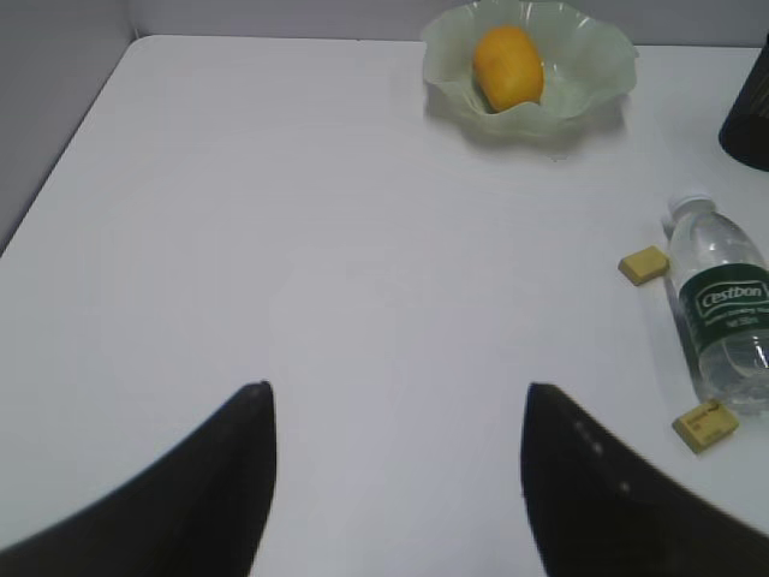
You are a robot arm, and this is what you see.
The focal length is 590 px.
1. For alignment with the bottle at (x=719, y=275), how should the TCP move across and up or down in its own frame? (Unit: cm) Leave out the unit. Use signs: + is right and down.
[21.3, 7.1]
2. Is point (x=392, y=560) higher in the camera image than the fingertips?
no
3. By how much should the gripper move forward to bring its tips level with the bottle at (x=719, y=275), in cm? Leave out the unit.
26.0
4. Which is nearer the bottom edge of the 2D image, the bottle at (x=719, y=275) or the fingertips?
the fingertips
